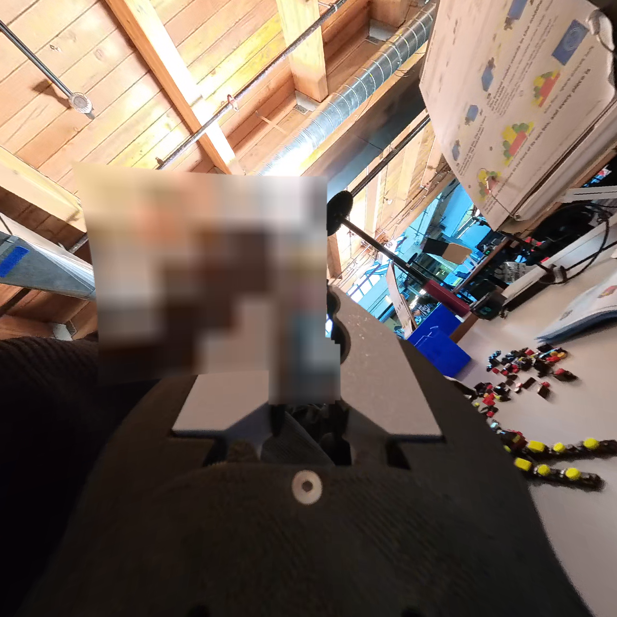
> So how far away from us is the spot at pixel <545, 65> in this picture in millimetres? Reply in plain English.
Its depth is about 314 millimetres.
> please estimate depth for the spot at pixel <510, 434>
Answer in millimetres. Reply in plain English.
Looks like 236 millimetres.
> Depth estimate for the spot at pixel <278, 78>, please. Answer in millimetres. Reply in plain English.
I'd say 2723 millimetres.
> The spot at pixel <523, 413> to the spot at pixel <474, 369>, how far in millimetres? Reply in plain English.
About 280 millimetres, straight-line.
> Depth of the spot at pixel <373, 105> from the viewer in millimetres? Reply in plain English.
The spot at pixel <373, 105> sits about 2933 millimetres away.
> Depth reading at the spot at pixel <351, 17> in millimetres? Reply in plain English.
It's 2797 millimetres away.
